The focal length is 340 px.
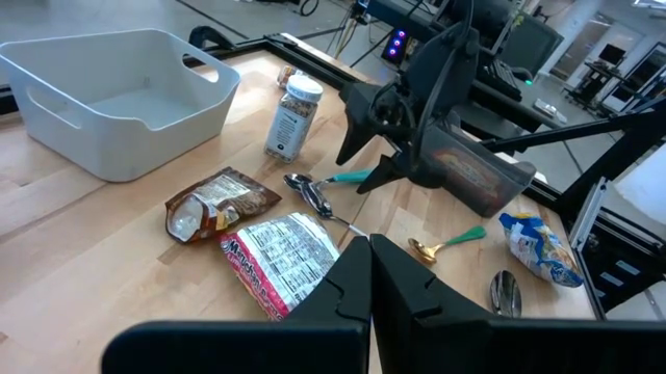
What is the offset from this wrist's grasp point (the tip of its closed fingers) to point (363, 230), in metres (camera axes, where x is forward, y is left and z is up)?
(0.310, -0.024, -0.030)

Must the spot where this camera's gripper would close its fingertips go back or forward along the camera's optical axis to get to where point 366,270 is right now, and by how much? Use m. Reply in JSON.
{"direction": "back", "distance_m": 0.030}

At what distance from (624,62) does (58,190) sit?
16.945 feet

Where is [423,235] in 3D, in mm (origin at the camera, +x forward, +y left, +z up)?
(457, -118, -61)

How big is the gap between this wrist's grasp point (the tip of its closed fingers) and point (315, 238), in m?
0.188

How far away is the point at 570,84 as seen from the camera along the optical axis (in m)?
4.109

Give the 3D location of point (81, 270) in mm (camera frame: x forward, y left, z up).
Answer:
(256, 195, -62)

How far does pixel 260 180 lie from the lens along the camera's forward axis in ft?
1.357

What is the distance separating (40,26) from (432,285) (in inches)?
111.84

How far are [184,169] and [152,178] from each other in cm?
3.6

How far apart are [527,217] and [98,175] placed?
50.9 cm

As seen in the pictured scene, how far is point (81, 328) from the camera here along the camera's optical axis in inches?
8.97

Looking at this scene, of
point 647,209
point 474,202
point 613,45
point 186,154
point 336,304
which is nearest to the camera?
point 336,304

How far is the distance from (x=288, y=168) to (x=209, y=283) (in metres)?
0.203

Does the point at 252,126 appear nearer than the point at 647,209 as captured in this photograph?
Yes

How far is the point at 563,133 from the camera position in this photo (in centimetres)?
63.3

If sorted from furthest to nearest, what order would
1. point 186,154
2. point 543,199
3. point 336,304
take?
point 543,199, point 186,154, point 336,304

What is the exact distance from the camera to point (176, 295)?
27.0cm

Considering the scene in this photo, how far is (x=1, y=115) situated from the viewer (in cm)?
33.5

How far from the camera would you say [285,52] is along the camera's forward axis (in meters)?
0.733

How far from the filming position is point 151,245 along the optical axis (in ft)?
0.961

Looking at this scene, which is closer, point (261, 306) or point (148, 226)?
point (261, 306)

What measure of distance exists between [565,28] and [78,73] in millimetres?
4945

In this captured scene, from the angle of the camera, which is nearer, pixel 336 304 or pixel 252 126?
pixel 336 304

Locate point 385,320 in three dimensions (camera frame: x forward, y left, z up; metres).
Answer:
(0.079, -0.012, -0.031)

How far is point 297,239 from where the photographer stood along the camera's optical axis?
29.1cm

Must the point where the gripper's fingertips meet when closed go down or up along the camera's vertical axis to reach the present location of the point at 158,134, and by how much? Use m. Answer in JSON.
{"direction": "up", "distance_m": 0.073}
